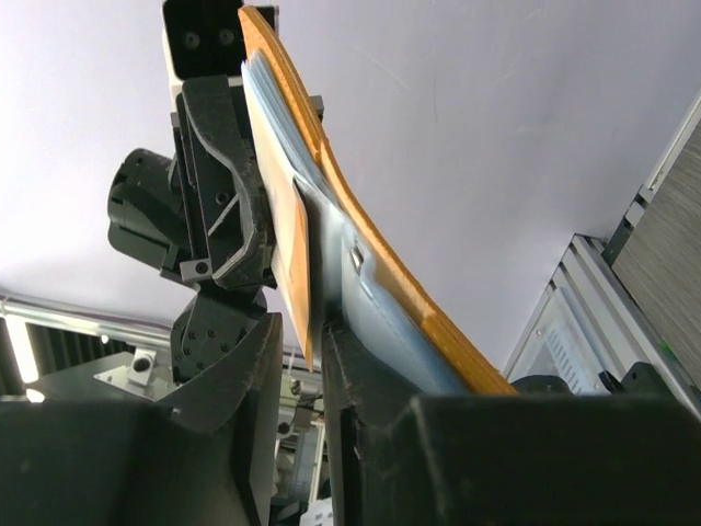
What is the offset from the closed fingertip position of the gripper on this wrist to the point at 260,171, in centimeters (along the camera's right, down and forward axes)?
(-1.4, -5.1, 1.1)

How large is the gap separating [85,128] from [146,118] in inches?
3.32

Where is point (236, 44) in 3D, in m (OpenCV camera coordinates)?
(-0.061, -0.116, 0.246)

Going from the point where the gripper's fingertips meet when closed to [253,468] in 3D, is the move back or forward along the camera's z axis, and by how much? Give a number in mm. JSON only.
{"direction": "back", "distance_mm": 72}

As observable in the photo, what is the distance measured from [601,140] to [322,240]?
0.534 m

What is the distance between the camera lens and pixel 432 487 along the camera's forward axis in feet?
0.111

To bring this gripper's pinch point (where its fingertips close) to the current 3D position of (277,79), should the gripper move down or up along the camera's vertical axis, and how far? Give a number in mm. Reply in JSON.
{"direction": "up", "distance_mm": 74}

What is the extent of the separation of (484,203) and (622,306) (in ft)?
0.636

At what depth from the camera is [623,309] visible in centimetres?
49.9

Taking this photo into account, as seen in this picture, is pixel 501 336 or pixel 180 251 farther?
pixel 501 336

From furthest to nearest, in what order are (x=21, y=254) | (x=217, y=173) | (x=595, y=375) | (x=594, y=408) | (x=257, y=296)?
(x=21, y=254) → (x=595, y=375) → (x=257, y=296) → (x=217, y=173) → (x=594, y=408)

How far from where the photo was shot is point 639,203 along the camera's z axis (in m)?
0.547

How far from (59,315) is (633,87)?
837mm

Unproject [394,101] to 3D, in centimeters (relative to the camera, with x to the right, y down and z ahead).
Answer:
(4.9, -18.3, 54.4)

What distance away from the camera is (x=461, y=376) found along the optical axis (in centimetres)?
10.2

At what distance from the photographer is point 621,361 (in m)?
0.484

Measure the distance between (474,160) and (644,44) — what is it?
0.636 feet

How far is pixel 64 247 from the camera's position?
0.675 meters

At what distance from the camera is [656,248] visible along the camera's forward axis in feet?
1.545

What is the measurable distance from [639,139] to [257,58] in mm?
547

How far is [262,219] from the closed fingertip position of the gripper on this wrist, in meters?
0.037

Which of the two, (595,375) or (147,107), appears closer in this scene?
(595,375)

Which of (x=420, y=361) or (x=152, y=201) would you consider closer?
(x=420, y=361)

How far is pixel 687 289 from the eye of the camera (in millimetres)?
421

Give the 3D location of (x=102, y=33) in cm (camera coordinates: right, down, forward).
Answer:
(-27.9, -25.9, 50.9)

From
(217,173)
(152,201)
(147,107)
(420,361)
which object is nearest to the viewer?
(420,361)

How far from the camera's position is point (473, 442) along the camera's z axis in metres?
0.033
